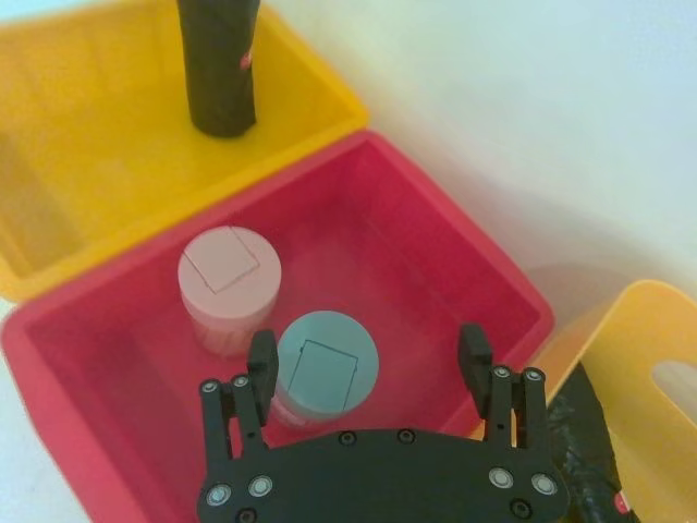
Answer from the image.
Comparing the point at column 386, row 171 with the point at column 47, row 343, the nearer to the camera is the point at column 47, row 343.
The z-distance from the camera to the point at column 426, row 453 is 10.9 cm.
Comparing the point at column 221, row 399 and the point at column 183, row 421, the smaller distance from the camera belongs to the point at column 221, row 399.
The actual distance between the point at column 426, row 453 and the point at column 183, row 421 is close to 18.8 cm.
From where the picture was taken, the point at column 260, row 348 is about 16.1 cm away.
In camera coordinates, the point at column 509, row 376 has a depth of 14.9 cm.
The direct distance between the point at column 221, row 399 and the point at column 47, row 343 works out to 11.8 cm.
